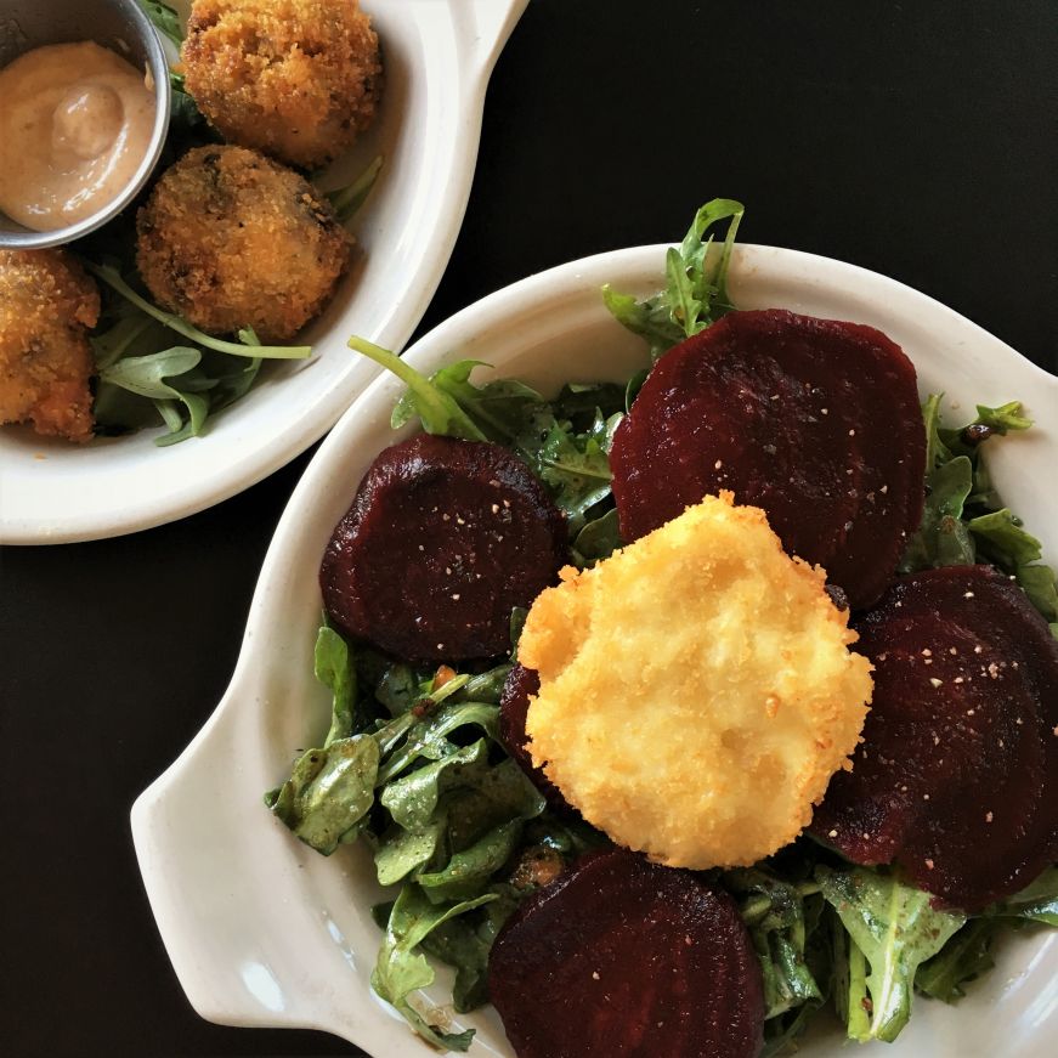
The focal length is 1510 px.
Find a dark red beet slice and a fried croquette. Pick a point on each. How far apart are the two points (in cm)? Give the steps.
Dark red beet slice: at (782, 440), depth ≈ 26.7 cm
Fried croquette: at (694, 690), depth ≈ 25.6 cm
Gap in the image plane ≈ 4.6 cm
Depth gap = 26.7 − 25.6 = 1.1 cm
Straight-line distance = √(gap in the image plane² + depth gap²) = √(4.6² + 1.1²) = 4.7 cm
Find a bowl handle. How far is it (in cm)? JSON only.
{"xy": [231, 886], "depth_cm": 27.3}
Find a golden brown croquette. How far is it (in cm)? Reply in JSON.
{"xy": [241, 244], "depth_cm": 32.4}
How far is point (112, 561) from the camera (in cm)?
33.5
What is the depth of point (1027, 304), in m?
0.32
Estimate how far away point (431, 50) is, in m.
0.31
